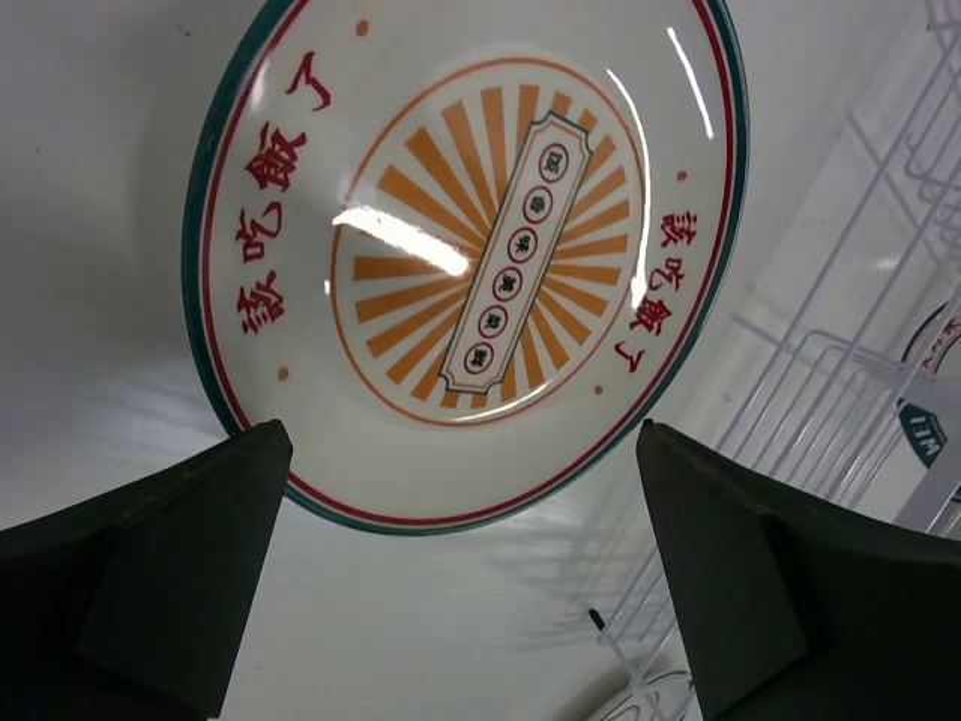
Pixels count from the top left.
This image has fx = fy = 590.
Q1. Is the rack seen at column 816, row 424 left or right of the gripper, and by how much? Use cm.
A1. 24.5 right

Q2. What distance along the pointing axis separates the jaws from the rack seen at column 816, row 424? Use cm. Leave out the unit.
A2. 15.2

